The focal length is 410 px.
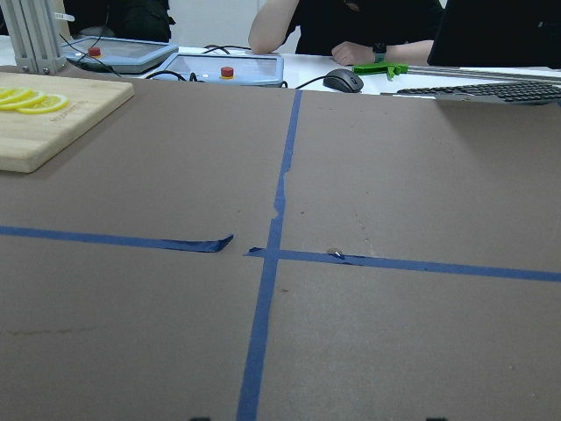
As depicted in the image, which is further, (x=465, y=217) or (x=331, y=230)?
(x=465, y=217)

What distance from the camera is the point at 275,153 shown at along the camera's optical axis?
1.459 feet

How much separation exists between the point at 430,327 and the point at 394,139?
0.294 m

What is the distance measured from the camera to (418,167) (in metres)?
0.433

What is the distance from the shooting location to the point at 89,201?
1.146 feet

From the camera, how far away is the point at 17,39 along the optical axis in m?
0.597

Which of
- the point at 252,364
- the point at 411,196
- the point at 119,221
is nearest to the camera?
the point at 252,364

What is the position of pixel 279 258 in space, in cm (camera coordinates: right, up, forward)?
(-0.2, -3.6, 30.0)

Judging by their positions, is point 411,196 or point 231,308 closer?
point 231,308

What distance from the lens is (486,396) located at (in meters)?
0.215

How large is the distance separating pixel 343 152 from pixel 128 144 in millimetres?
238

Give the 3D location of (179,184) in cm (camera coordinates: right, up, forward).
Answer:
(-9.6, 2.3, 38.1)

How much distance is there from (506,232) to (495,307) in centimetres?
9.8

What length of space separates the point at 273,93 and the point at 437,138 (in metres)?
0.250

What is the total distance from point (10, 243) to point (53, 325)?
9.9 centimetres

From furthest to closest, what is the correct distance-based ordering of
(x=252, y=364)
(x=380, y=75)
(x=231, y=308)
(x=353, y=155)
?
(x=380, y=75)
(x=353, y=155)
(x=231, y=308)
(x=252, y=364)

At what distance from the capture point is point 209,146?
45.1 centimetres

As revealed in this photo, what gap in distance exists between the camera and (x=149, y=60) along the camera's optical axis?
1020 millimetres

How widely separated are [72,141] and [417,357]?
15.76 inches

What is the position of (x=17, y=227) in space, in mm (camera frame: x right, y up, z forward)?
(-205, -14, 314)

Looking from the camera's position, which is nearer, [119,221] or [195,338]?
[195,338]

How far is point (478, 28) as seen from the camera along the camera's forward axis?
63.8cm

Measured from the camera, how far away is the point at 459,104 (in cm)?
61.6
